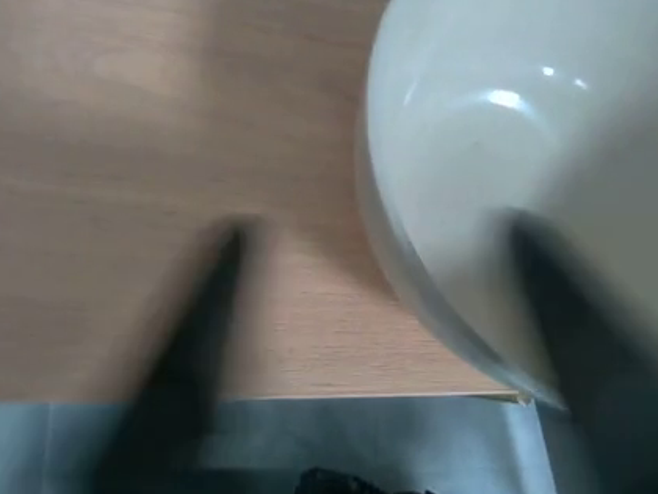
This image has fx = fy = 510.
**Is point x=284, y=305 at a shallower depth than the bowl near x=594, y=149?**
yes

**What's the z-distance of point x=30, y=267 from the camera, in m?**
about 0.14 m

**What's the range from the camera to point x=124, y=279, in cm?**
about 14 cm

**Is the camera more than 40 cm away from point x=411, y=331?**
no

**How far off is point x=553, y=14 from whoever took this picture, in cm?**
about 16 cm

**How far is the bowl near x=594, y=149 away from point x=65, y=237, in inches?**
about 7 in

